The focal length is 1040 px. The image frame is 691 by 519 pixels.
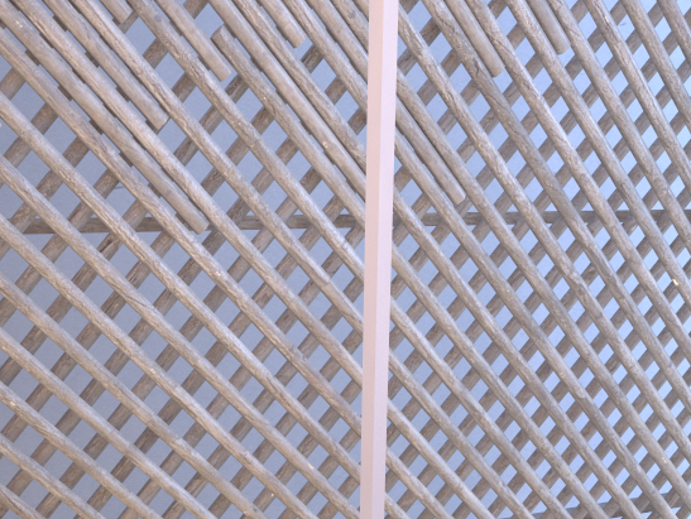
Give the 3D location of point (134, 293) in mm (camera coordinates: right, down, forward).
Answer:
(-421, 66, 2178)

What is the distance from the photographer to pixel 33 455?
7.04ft

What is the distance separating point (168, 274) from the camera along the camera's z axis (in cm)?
221

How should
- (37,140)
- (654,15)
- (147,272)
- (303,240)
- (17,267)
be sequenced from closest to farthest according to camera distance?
(37,140), (147,272), (303,240), (654,15), (17,267)

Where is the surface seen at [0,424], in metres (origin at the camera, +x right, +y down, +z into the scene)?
(-1.09, 0.49, 3.28)

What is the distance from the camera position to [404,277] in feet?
8.14

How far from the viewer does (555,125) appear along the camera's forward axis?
2642mm

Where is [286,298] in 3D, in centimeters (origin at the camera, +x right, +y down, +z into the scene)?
(-13, 8, 234)

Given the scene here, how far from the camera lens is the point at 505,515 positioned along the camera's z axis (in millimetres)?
4001

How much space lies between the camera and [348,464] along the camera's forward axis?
243 cm

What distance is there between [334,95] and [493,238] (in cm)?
159

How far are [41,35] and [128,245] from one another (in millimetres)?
383

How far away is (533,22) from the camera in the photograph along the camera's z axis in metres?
2.60

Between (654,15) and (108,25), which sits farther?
(654,15)

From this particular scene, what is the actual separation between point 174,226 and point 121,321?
1.29 metres

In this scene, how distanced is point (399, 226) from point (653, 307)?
82 centimetres

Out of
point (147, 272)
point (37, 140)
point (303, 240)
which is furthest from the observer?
point (303, 240)

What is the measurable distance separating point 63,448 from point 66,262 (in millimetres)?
1325

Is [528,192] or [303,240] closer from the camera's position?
[303,240]

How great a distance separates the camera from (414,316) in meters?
2.56

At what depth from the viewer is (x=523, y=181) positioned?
2687mm

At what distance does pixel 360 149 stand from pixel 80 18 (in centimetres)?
61

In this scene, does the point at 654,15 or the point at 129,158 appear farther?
the point at 654,15
